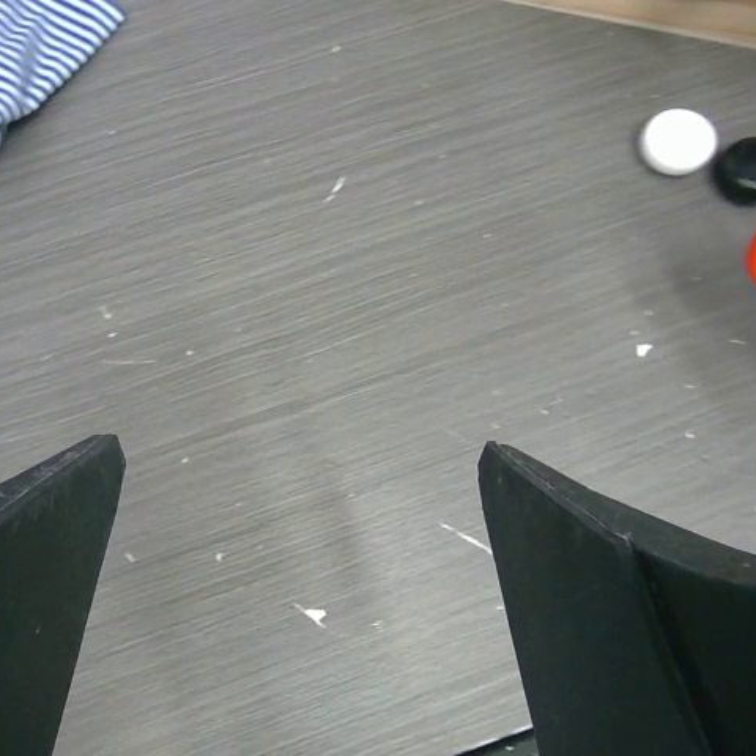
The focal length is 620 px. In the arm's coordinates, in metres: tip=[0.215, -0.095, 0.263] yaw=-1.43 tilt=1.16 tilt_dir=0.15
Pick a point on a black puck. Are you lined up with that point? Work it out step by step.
Black puck: at (753, 172)
Where the gripper would land if lowered vertically: (309, 515)
Offset right in the image ≈ 0.308 m
Offset up in the image ≈ 0.233 m
Image right, in the arm's axes = (cos(yaw), sin(yaw)) = (cos(-1.43), sin(-1.43)) = (0.140, -0.990)
Image up, in the arm's axes = (-sin(yaw), cos(yaw)) = (0.990, 0.140)
Move = offset right × image right + offset up × image up = 0.308 × (0.140, -0.990) + 0.233 × (0.990, 0.140) = (0.274, -0.272) m
New position = tip + move = (0.215, -0.095) + (0.274, -0.272) = (0.489, -0.367) m
Length of the move = √(0.274² + (-0.272)²) = 0.386 m
Lined up (within 0.02 m)? 0.386 ≥ 0.02, so no
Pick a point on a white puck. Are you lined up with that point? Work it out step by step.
White puck: at (679, 137)
Where the gripper would land if lowered vertically: (309, 515)
Offset right in the image ≈ 0.262 m
Offset up in the image ≈ 0.262 m
Image right, in the arm's axes = (cos(yaw), sin(yaw)) = (cos(-1.43), sin(-1.43)) = (0.140, -0.990)
Image up, in the arm's axes = (-sin(yaw), cos(yaw)) = (0.990, 0.140)
Move = offset right × image right + offset up × image up = 0.262 × (0.140, -0.990) + 0.262 × (0.990, 0.140) = (0.296, -0.223) m
New position = tip + move = (0.215, -0.095) + (0.296, -0.223) = (0.511, -0.318) m
Length of the move = √(0.296² + (-0.223)²) = 0.371 m
Lined up (within 0.02 m)? 0.371 ≥ 0.02, so no
